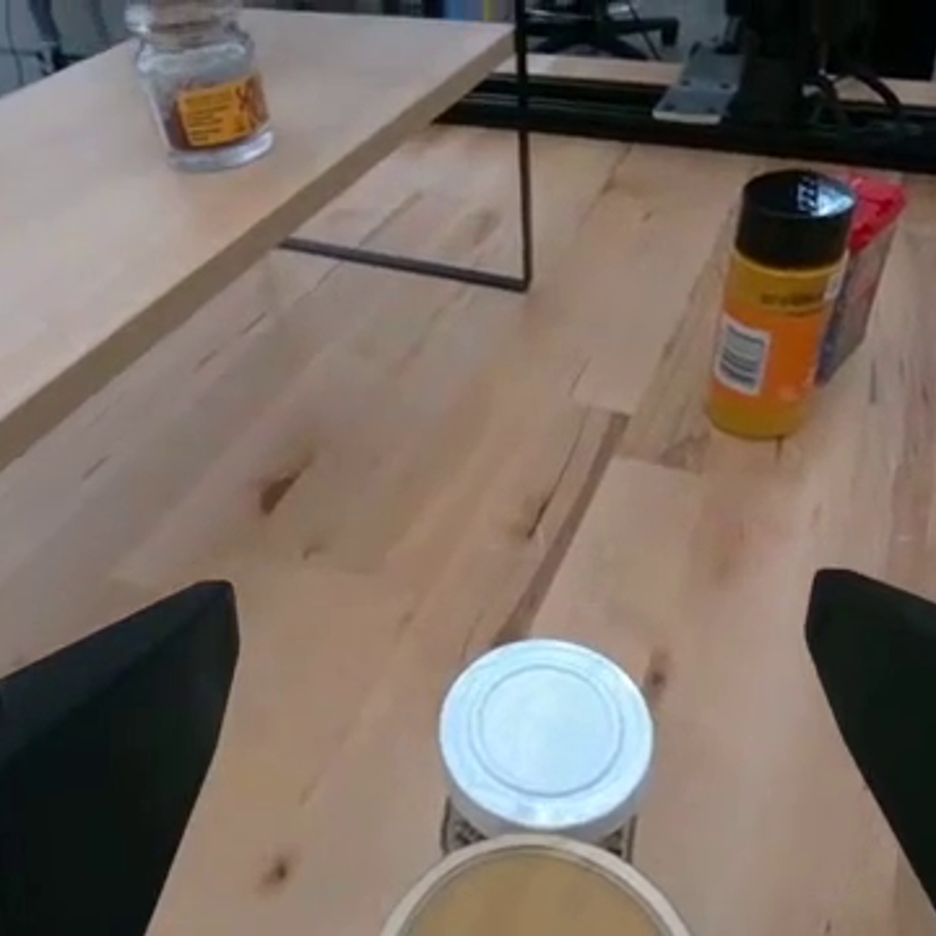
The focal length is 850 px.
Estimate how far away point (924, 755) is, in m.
0.084
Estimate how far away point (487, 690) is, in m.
0.181
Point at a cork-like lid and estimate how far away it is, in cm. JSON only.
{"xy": [526, 885], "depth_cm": 15.1}
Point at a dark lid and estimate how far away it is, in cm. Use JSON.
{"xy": [796, 204], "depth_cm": 32.8}
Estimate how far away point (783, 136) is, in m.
0.599
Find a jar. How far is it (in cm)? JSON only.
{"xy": [196, 61], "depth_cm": 27.9}
